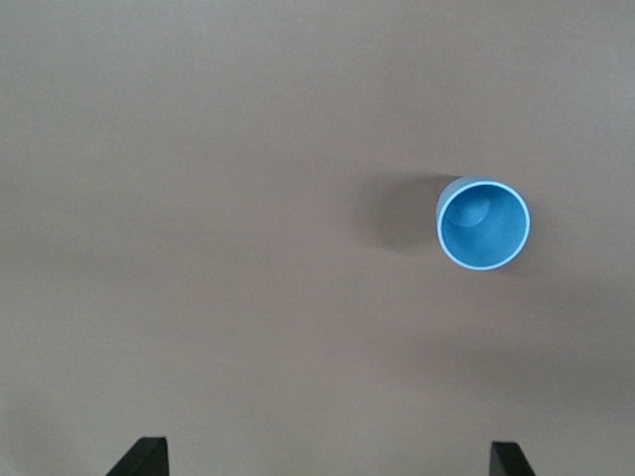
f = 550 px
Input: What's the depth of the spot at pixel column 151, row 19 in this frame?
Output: 55.2 cm.
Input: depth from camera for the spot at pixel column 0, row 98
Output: 59.0 cm.
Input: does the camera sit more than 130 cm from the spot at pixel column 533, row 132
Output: No.
